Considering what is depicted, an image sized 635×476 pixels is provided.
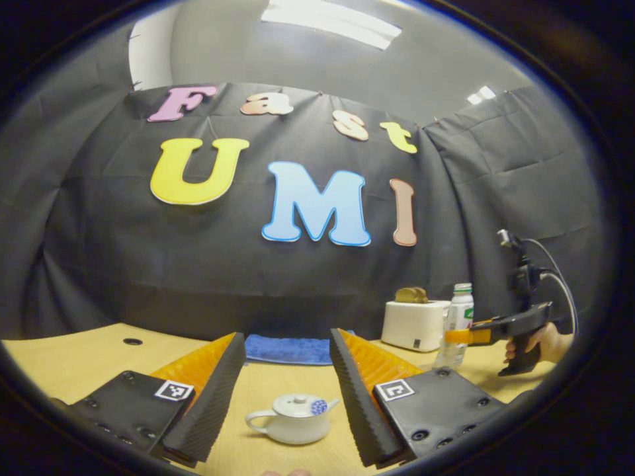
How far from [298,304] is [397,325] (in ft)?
1.107

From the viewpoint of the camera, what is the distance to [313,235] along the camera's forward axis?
669 mm

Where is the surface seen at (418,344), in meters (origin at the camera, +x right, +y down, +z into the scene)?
(0.311, 0.342, 0.495)

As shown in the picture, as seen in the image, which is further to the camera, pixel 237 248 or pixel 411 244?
pixel 411 244

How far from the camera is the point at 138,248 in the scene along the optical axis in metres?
0.472

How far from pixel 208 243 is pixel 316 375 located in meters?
0.500

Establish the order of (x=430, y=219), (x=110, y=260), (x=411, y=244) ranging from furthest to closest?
(x=430, y=219), (x=411, y=244), (x=110, y=260)

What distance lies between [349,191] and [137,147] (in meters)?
0.869

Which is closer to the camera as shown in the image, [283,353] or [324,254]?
[283,353]

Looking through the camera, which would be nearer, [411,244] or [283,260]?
[283,260]

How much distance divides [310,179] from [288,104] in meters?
0.512

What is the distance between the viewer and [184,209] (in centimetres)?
55.3

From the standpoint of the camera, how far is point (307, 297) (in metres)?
0.620

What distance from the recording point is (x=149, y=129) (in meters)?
0.558

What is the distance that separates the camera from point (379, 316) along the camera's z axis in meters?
0.691

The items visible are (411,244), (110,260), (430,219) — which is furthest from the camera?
(430,219)

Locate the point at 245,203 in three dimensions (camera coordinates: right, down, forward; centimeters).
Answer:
(-22.2, -12.3, 62.5)

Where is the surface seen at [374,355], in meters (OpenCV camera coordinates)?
(0.036, 0.075, 0.101)

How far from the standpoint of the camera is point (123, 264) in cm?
44.1

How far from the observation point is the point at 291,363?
1.444 feet

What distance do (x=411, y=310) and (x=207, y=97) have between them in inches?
51.19

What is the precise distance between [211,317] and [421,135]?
1.521 metres

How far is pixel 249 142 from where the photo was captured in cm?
69.2
